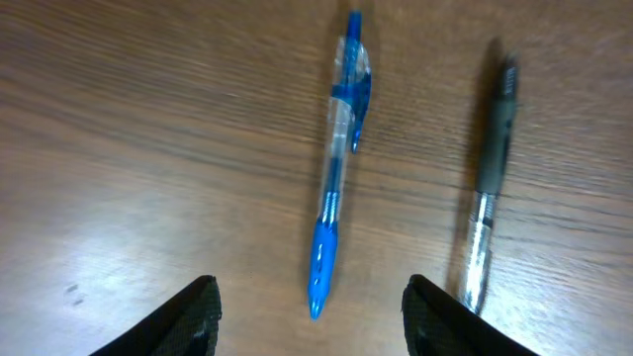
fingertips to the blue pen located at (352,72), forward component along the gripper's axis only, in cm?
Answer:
The blue pen located at (352,72): 6.4 centimetres.
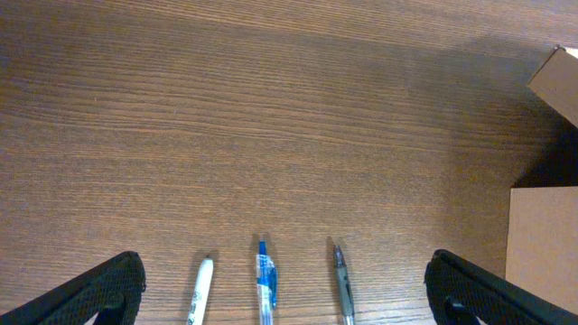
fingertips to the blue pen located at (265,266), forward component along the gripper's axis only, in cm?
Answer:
The blue pen located at (265,266): 10.4 centimetres.
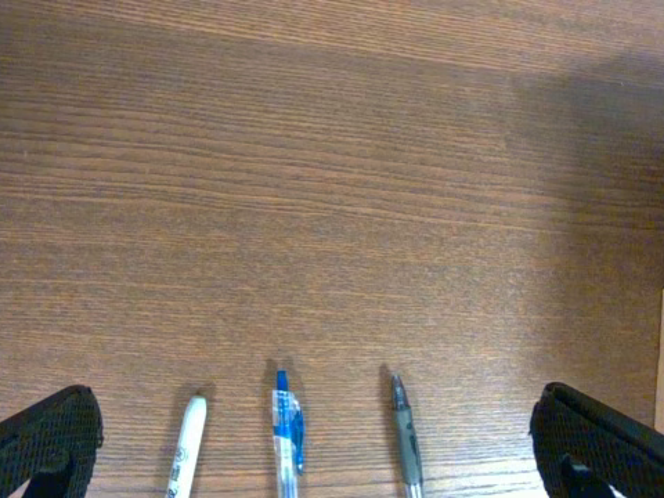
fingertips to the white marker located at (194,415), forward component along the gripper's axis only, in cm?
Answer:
The white marker located at (194,415): 9.9 centimetres.
